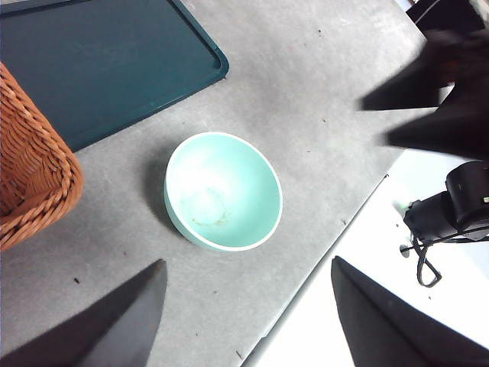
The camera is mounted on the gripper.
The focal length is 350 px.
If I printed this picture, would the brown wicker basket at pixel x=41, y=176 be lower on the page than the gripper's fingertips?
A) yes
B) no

B

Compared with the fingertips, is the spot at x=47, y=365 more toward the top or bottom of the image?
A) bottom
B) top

A

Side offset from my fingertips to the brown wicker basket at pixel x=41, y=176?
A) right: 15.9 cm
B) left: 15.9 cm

B

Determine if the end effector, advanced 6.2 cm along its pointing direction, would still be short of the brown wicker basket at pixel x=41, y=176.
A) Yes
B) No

A

